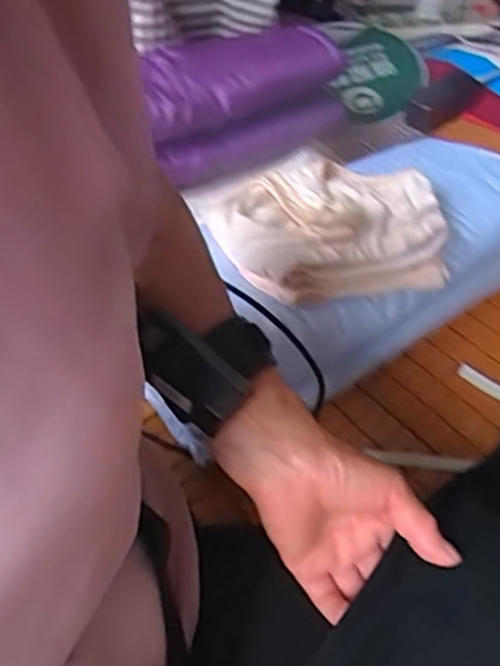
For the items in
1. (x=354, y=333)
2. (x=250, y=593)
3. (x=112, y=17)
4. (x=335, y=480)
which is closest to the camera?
(x=112, y=17)

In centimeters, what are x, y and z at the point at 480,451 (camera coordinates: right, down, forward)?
(21.8, 11.2, 61.2)

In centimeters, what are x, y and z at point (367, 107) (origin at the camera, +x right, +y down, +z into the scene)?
(19.7, -37.9, 107.9)

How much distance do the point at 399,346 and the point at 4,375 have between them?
0.55 meters

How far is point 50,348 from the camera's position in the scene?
0.21 m

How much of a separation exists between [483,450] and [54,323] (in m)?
0.50

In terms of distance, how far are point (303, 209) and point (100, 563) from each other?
440 mm

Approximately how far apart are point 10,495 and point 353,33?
117.4 cm

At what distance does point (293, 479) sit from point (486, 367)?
40.4 cm

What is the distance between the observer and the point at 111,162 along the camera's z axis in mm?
236

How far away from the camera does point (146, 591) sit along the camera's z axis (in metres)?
0.33

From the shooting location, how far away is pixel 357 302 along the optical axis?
611 mm

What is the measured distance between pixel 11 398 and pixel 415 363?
1.800 feet

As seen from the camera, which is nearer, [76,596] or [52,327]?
[52,327]

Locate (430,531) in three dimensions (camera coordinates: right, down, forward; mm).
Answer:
(103, 112, 372)

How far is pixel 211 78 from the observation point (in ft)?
2.39

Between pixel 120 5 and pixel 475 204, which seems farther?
pixel 475 204

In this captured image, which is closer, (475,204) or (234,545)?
(234,545)

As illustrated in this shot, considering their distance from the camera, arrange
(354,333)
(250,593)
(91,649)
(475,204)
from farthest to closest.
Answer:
(475,204), (354,333), (250,593), (91,649)

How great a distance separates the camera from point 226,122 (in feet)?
2.44

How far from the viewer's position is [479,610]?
0.38 metres

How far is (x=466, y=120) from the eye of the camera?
1031 mm

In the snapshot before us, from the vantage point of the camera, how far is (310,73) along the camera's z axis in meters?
0.77
